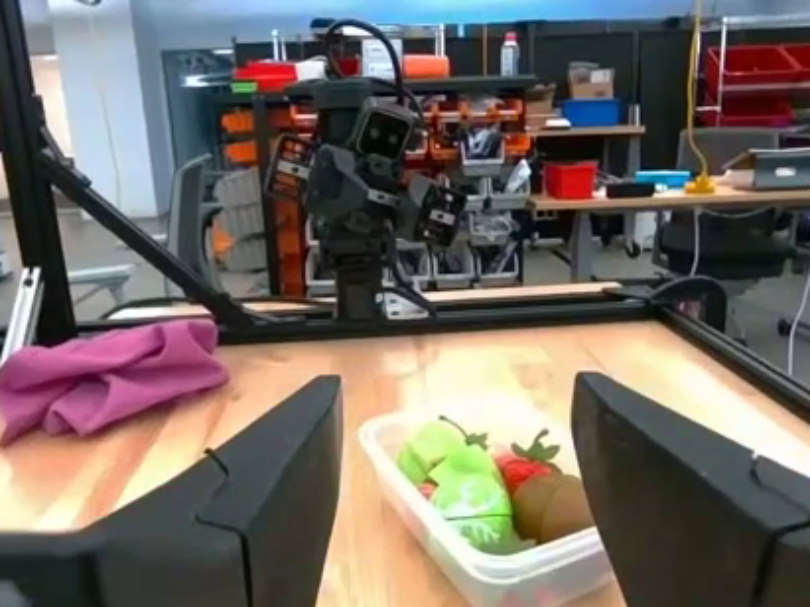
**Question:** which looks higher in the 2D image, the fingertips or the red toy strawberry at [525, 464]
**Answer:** the fingertips

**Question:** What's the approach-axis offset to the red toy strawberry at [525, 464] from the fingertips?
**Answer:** approximately 25 cm

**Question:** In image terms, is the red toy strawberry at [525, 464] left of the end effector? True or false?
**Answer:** false

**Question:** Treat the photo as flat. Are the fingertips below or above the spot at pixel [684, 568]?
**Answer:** above

